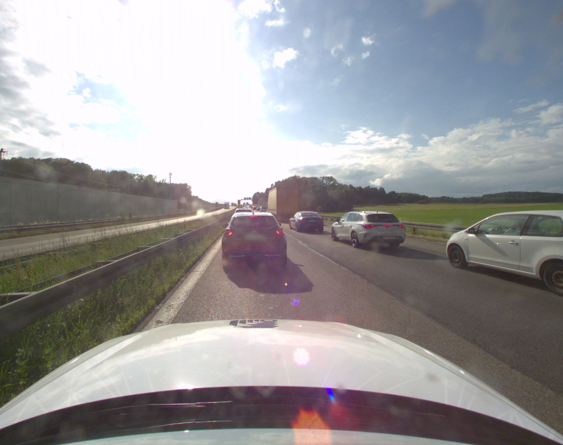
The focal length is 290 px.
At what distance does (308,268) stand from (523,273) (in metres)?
4.20

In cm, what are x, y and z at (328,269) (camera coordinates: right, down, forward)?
(112, 116, 762)

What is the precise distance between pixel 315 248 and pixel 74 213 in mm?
42257

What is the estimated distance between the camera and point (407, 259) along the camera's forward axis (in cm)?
914

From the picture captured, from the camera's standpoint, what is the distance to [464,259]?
7.85m

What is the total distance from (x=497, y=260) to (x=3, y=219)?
38.9 meters

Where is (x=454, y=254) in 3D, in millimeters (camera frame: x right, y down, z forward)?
(4389, 803, 8191)

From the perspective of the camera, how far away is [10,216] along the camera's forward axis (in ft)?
91.8

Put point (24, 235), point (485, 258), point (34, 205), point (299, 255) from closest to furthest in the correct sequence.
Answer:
point (485, 258) < point (299, 255) < point (24, 235) < point (34, 205)

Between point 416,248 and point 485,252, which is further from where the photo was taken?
point 416,248

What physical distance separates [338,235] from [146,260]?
31.9 ft

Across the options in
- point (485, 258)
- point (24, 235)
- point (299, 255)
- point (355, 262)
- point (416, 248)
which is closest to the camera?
point (485, 258)

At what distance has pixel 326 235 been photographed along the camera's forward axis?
57.4 ft

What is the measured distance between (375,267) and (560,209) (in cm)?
365

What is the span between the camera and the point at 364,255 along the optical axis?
32.3 ft

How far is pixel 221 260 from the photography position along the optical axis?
890 cm

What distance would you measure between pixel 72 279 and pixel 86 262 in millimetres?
1309

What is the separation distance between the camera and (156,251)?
267 inches

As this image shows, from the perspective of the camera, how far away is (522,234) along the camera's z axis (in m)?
6.38

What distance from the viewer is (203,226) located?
1518cm

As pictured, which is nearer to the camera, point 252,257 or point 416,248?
point 252,257

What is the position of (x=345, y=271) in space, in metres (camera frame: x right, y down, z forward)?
(1.47, 1.14, 7.30)

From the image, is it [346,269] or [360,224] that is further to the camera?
[360,224]
